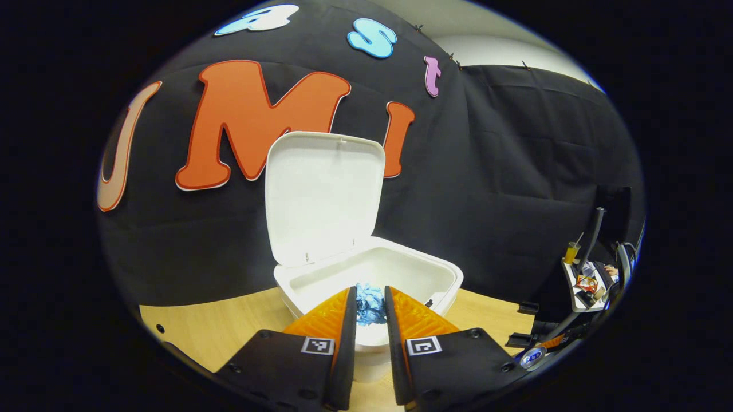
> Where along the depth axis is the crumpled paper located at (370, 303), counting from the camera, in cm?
approx. 12.4 centimetres
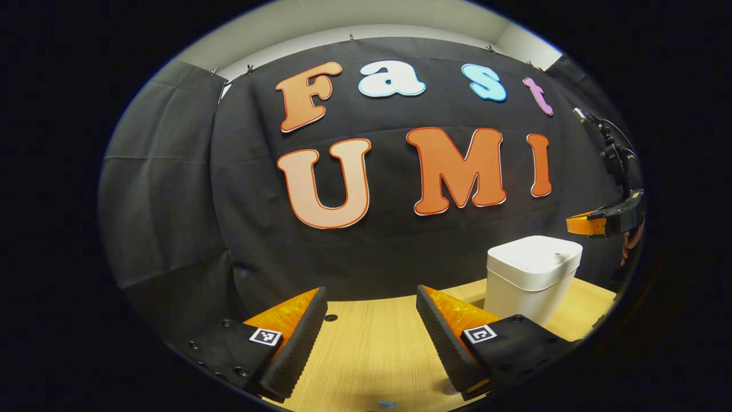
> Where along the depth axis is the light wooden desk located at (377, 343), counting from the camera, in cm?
approx. 37.9 centimetres
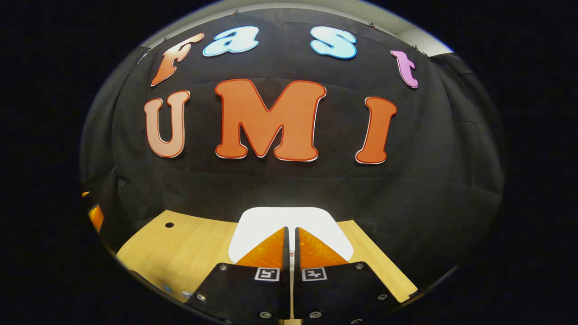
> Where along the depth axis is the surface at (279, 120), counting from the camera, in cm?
approx. 44.0 centimetres
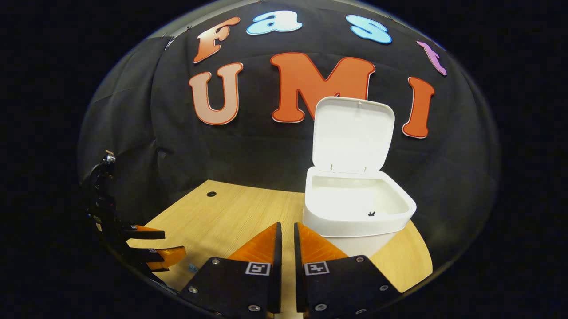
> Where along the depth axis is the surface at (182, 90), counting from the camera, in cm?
approx. 47.8 centimetres
